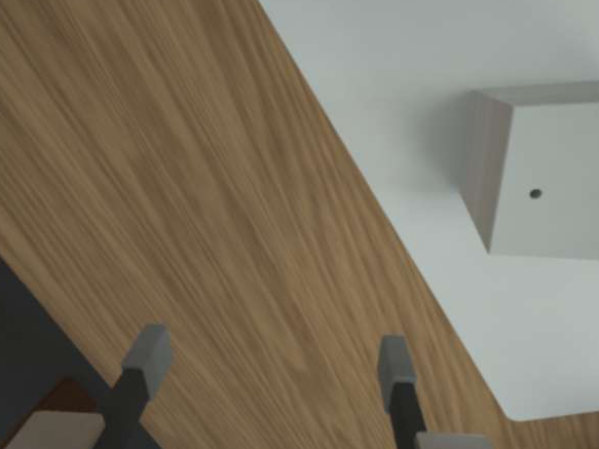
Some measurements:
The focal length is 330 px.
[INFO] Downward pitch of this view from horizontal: 59°
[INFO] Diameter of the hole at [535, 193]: 4 mm
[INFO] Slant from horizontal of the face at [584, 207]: 0°
